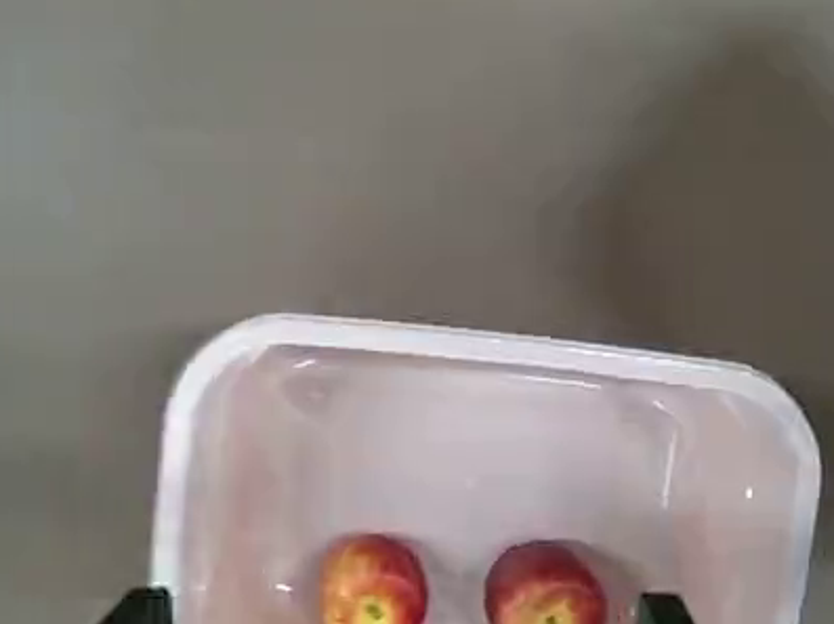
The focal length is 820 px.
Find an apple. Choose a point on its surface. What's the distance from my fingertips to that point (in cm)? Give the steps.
Where the fingertips would meet: pixel (410, 606), depth ~ 15.6 cm
Apple: pixel (545, 601), depth ~ 48.6 cm
Ahead = object depth - fingertip depth = 48.6 - 15.6 = 33.0 cm
Right of the fingertips ~ 6.3 cm
Down from the fingertips ~ 10.5 cm
Distance = sqrt(ahead**2 + right**2 + down**2) = sqrt(33.0**2 + 6.3**2 + 10.5**2) = 35.2 cm
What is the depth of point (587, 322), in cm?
53.9
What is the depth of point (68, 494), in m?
0.531
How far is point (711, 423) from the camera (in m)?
0.532
